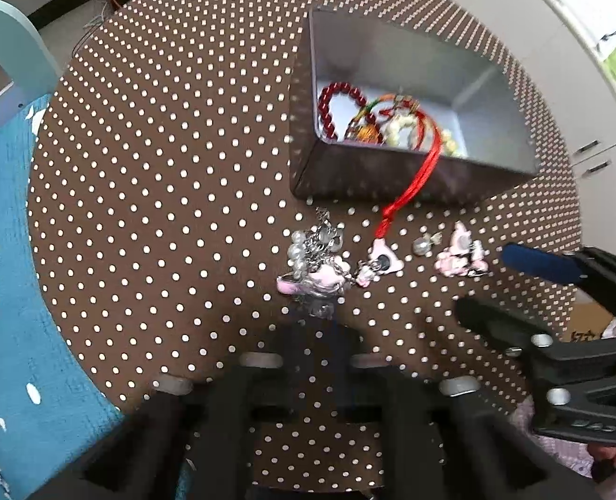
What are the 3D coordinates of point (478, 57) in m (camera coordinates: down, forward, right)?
(-0.136, 0.144, 0.121)

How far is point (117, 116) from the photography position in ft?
0.475

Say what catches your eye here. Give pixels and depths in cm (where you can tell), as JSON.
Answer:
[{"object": "red cord", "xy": [413, 185]}, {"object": "metal tin", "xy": [492, 83], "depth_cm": 15.1}, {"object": "round brown dotted table", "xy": [149, 164], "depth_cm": 14.5}]

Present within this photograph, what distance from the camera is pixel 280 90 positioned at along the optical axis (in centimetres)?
16.8

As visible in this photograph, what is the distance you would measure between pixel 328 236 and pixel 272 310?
5.1 centimetres

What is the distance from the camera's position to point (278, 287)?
0.487 ft

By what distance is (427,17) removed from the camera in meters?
0.218

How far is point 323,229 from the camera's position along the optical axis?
0.520 feet

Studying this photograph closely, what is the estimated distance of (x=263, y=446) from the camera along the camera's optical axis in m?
0.132

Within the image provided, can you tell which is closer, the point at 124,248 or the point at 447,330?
the point at 124,248

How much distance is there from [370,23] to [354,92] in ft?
0.177

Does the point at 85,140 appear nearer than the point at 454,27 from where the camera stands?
Yes

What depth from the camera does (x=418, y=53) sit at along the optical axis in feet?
0.503

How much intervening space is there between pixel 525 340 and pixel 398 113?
16.1 cm

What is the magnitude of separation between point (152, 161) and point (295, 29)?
0.151 metres

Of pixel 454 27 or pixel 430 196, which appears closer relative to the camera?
pixel 430 196

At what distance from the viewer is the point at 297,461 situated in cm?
13.4

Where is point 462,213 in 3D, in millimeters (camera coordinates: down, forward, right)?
(-24, 179, 107)
